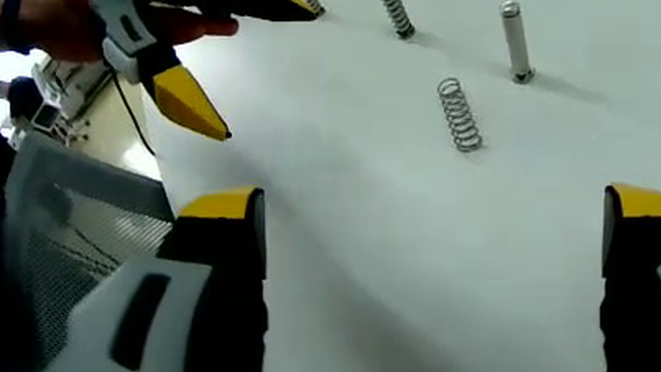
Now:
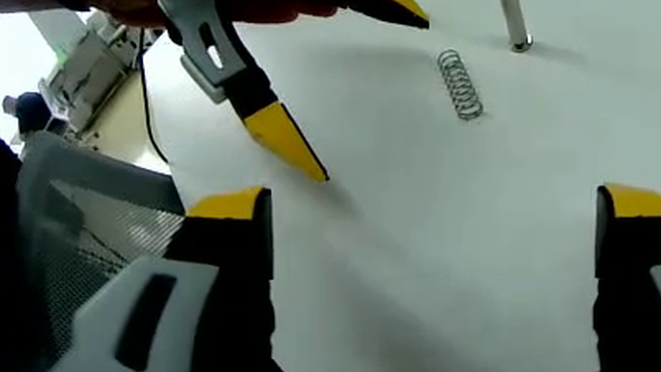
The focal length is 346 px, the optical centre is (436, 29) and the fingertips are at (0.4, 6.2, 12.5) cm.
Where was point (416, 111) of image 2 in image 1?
[416, 137]
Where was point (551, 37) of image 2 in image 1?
[554, 67]
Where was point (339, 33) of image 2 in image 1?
[336, 51]
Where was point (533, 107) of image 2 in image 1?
[534, 141]
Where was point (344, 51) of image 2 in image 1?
[339, 71]
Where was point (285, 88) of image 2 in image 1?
[278, 103]
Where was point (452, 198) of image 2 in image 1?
[450, 227]
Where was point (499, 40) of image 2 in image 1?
[500, 68]
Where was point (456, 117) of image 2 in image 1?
[454, 149]
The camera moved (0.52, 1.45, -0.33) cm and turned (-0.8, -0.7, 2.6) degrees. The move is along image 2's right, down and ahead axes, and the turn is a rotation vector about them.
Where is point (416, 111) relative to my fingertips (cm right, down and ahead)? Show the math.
Match in image 1: (416, 137)
Lens distortion: too large to triangulate
Estimated depth ≈ 22.3 cm
Right of the camera = (x - centre x) × depth / focal length = (416 - 436) × 22.3 / 346 = -1.3 cm
Down from the camera = (y - centre y) × depth / focal length = (111 - 29) × 22.3 / 346 = 5.3 cm
From the fingertips = (right, down, depth) - fingertips = (-1.3, 5.3, 22.3) - (0.4, 6.2, 12.5) = (-1.7, -0.9, 9.8) cm
Would closing now pinch that exact spot? no
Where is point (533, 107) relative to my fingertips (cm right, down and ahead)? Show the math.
Match in image 1: (534, 141)
Lens distortion: too large to triangulate
Estimated depth ≈ 19.3 cm
Right of the camera ≈ 5.7 cm
Down from the camera ≈ 4.6 cm
From the fingertips = (right, down, depth) - fingertips = (5.7, 4.6, 19.3) - (0.4, 6.2, 12.5) = (5.3, -1.6, 6.8) cm
Would closing now pinch that exact spot? no
